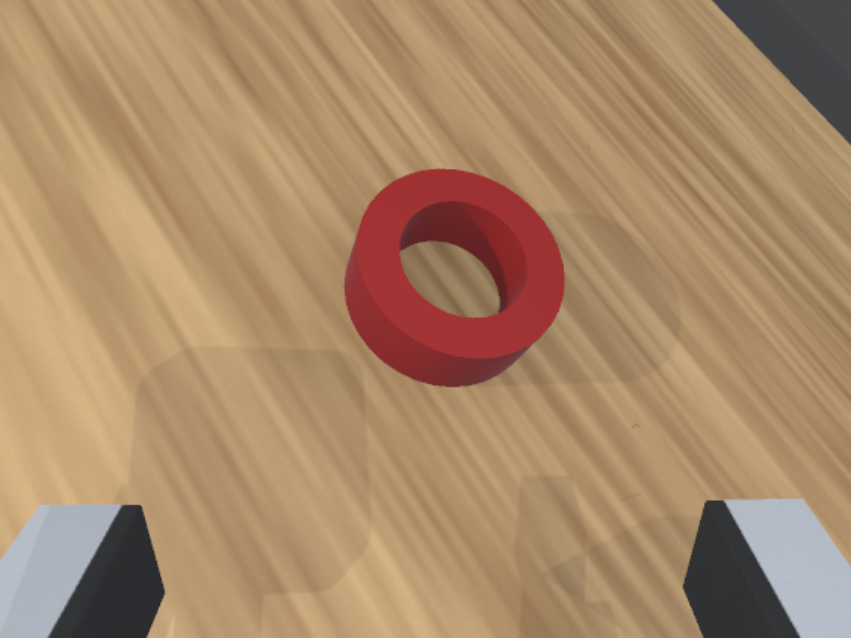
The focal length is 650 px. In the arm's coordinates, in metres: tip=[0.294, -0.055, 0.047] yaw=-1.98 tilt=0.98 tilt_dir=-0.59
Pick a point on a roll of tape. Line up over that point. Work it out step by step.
Roll of tape: pixel (475, 230)
Going straight down, the gripper lands at: (356, 579)
Gap right in the image ≈ 0.027 m
Gap up in the image ≈ 0.085 m
Image right, in the arm's axes = (cos(yaw), sin(yaw)) = (cos(-1.98), sin(-1.98)) = (-0.398, -0.917)
Image up, in the arm's axes = (-sin(yaw), cos(yaw)) = (0.917, -0.398)
Move = gap right * image right + gap up * image up = 0.027 * (-0.398, -0.917) + 0.085 * (0.917, -0.398) = (0.067, -0.059) m
Goal = tip + move = (0.294, -0.055) + (0.067, -0.059) = (0.361, -0.114) m
Length of the move = sqrt(0.067^2 + (-0.059)^2) = 0.089 m
Lined up before moving (within 0.02 m)? 0.089 >= 0.02, so no
